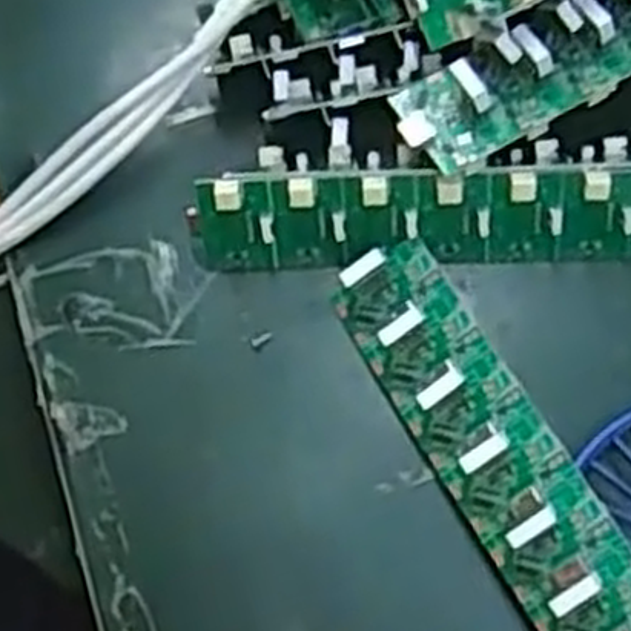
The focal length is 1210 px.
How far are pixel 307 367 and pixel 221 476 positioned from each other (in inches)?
1.45

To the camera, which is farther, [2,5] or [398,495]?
[2,5]

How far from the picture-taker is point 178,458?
32.8 cm

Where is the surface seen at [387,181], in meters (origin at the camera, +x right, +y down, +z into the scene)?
(0.019, -0.036, 0.321)

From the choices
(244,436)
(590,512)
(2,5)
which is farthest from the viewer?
(2,5)

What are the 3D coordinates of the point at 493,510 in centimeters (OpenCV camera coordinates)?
(4.5, 4.9, 30.8)

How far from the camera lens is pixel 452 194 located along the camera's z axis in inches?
12.51

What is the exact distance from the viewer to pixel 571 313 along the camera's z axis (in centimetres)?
33.4

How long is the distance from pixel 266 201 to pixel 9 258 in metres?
0.078

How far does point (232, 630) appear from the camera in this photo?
31.5 cm

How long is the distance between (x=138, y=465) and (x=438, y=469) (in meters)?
0.080

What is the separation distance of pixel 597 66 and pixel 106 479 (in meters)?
0.171

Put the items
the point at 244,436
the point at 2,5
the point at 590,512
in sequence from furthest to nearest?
the point at 2,5 → the point at 244,436 → the point at 590,512

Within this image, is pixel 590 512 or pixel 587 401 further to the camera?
pixel 587 401

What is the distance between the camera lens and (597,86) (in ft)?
1.038

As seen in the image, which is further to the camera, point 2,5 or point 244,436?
point 2,5

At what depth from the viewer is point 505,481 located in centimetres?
30.8

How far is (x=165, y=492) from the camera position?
32.6cm

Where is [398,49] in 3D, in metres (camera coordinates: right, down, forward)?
(0.024, -0.077, 0.345)

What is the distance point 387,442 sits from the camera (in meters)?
0.323

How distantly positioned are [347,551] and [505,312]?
7.9 centimetres

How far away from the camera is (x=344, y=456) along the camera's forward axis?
0.324m

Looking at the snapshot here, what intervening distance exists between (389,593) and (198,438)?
0.065 m
